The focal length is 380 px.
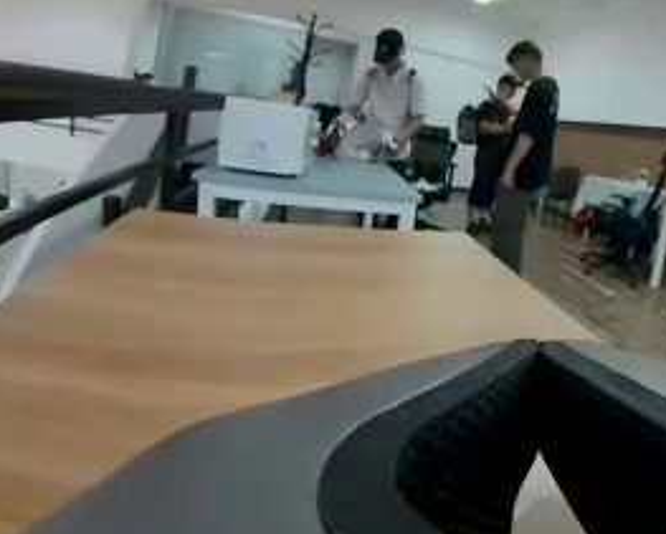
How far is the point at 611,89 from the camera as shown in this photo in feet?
11.11

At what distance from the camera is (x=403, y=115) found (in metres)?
2.40

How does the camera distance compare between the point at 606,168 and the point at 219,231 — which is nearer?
the point at 219,231

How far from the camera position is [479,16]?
4901 millimetres

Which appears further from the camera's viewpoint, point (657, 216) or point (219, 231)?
point (657, 216)

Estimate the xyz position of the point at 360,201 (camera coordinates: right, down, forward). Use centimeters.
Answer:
(9.4, -23.5, 144.4)

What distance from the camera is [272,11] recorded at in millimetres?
5172

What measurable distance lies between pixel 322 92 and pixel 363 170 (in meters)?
4.65

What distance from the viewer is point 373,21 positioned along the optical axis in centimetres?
512.0

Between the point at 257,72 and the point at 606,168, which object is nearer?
the point at 606,168

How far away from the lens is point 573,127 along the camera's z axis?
4.25 metres

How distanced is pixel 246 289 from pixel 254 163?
0.91m

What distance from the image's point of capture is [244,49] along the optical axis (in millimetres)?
5764

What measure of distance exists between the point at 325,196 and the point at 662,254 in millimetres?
2741

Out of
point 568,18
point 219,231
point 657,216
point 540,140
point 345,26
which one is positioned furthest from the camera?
point 345,26

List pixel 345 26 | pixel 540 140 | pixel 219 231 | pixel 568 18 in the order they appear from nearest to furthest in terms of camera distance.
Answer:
pixel 219 231 → pixel 540 140 → pixel 568 18 → pixel 345 26

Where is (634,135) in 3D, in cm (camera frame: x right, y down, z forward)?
(323.6, -136.0, 315.8)

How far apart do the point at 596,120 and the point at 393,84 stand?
322.4 centimetres

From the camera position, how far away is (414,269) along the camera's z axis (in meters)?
0.78

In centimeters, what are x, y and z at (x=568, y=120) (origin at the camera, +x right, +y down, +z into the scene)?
(313.1, -197.5, 433.6)

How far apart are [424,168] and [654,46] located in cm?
297.8

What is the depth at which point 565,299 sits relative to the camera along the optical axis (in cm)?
240.1

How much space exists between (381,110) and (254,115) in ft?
4.04
